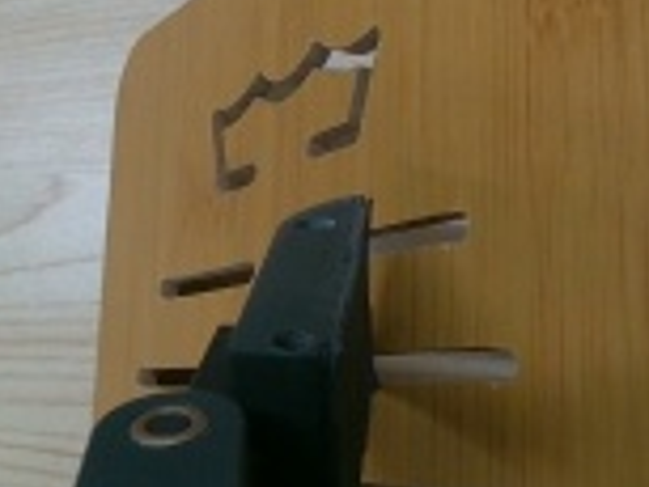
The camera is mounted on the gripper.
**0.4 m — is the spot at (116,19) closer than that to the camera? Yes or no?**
yes

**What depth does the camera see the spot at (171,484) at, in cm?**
roughly 6.5 cm

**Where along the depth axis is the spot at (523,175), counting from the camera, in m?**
roughly 0.085 m

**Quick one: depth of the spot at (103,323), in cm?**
roughly 19.0 cm

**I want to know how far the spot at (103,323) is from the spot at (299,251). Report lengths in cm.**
roughly 10.9 cm

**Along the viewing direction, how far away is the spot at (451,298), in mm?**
roughly 91 mm

